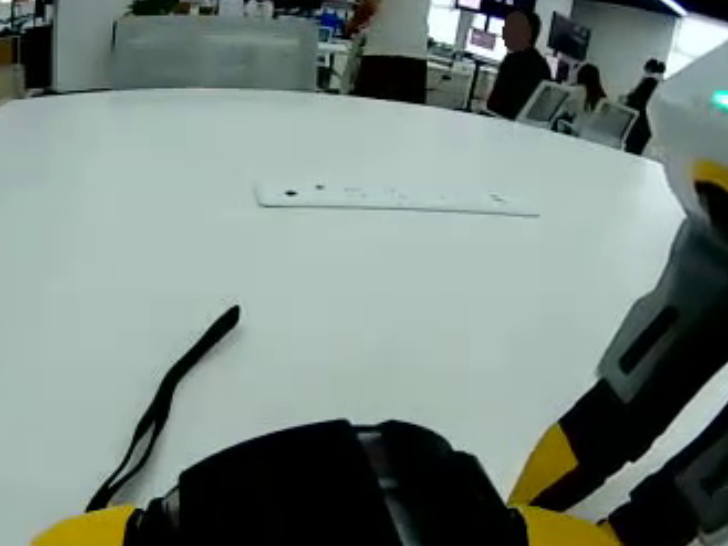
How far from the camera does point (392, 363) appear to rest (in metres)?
0.23

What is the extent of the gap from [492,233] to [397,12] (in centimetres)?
256.2

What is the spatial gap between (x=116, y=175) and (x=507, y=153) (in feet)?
2.00

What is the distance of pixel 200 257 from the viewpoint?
0.29 metres

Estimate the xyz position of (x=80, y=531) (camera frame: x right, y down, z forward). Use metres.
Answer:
(-0.060, 0.054, 0.074)

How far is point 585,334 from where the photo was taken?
29.4cm

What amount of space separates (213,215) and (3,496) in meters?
0.26

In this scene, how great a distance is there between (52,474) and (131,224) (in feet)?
0.72

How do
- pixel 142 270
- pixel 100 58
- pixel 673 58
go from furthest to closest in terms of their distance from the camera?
pixel 673 58 > pixel 100 58 > pixel 142 270

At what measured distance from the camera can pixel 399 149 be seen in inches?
24.51

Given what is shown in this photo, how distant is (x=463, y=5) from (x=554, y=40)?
100.4 cm

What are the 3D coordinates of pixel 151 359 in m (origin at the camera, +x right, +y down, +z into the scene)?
(-0.102, 0.041, 0.205)

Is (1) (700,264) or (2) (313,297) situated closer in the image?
(1) (700,264)

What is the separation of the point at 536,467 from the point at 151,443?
0.15 metres

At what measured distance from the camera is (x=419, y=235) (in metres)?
0.38

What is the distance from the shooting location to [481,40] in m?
3.36

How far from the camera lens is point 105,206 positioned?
13.25 inches

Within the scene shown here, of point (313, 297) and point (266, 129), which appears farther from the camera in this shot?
point (266, 129)

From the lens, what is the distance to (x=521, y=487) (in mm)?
150

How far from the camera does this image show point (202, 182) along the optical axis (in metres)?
0.41

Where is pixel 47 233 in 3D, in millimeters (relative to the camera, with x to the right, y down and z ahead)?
(-233, -33, 287)

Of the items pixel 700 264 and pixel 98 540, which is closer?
pixel 98 540

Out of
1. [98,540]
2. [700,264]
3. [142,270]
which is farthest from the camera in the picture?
[142,270]
